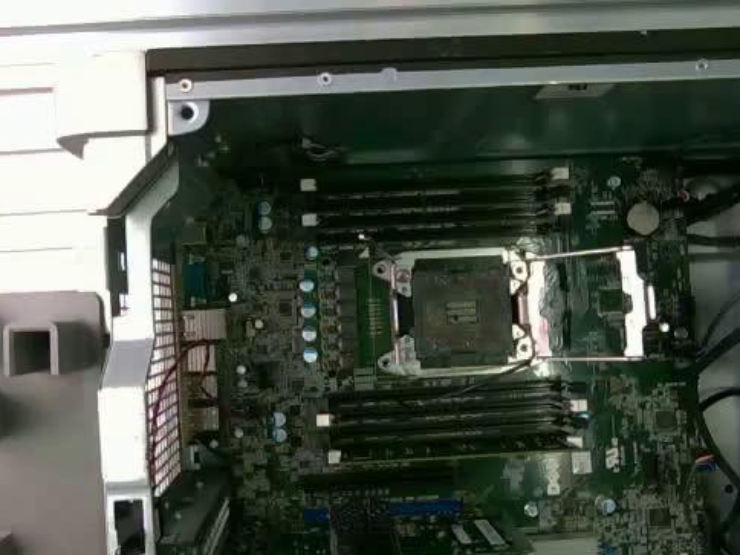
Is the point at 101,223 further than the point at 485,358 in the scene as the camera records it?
No

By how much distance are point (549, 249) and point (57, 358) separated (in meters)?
0.29

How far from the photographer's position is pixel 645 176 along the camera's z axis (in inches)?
15.20

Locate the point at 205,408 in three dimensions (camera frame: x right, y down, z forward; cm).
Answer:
(-9.3, 7.5, 33.6)

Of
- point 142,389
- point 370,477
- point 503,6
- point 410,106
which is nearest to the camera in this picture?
point 142,389

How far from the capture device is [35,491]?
1.155 feet

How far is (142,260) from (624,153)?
29.7 centimetres

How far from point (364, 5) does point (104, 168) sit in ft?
0.81

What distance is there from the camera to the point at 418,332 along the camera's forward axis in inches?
14.29

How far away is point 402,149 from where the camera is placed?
341mm

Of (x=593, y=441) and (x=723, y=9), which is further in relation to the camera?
(x=723, y=9)

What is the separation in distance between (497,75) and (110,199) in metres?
0.14

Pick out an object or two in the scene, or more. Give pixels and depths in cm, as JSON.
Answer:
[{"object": "socket", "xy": [454, 314], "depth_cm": 36.6}]

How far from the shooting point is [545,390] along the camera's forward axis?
369 millimetres

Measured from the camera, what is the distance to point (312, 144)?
31.9cm

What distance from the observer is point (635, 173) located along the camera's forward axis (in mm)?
386

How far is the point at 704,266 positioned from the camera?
15.83 inches

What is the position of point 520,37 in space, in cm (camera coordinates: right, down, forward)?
(5.4, -8.6, 22.4)
